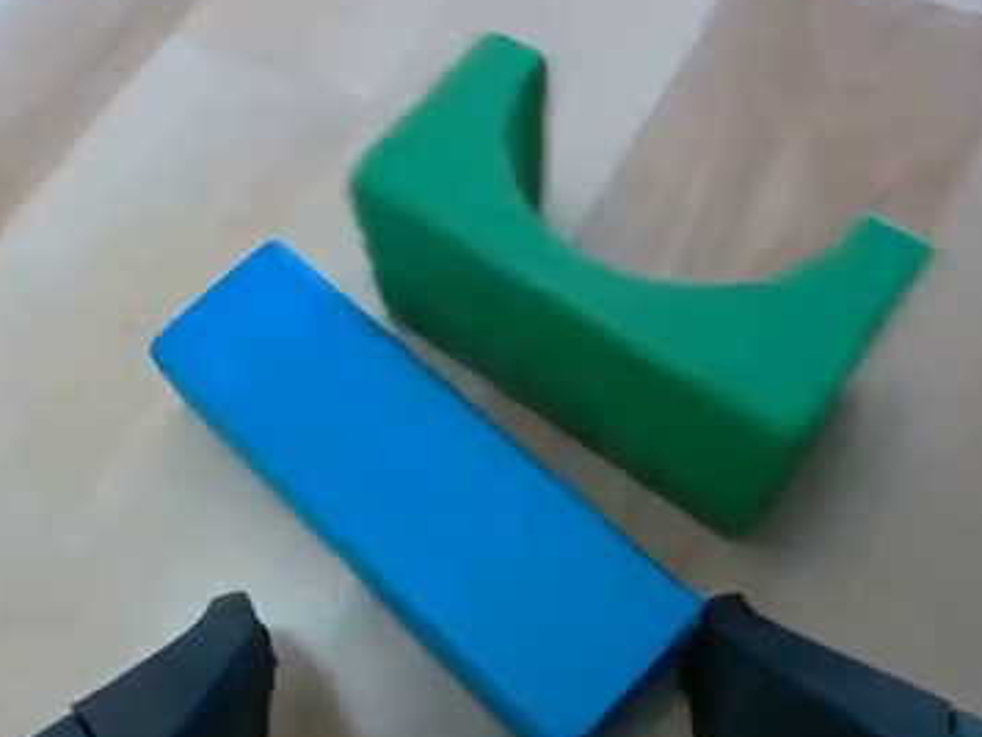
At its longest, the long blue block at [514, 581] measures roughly 6.9 centimetres.
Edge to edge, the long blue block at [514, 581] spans 2.2 centimetres.
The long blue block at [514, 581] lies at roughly 9.6 centimetres from the camera.
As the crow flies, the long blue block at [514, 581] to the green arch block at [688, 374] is 2.8 centimetres.
